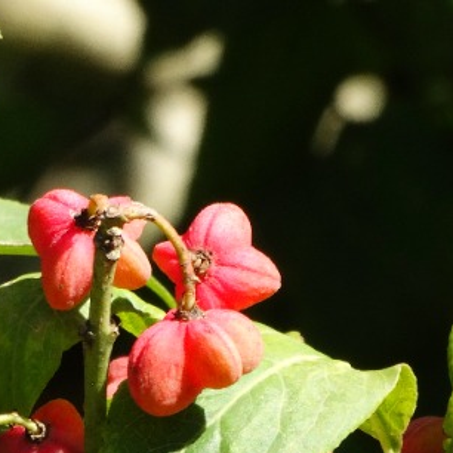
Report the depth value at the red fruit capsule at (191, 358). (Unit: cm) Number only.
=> 22.4
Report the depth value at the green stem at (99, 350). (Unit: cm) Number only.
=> 22.8
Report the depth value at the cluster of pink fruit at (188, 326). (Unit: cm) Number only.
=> 22.6
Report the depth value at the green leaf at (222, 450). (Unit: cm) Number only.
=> 23.0
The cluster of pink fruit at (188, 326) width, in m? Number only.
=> 0.026
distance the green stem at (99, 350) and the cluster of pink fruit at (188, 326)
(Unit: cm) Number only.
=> 0.9
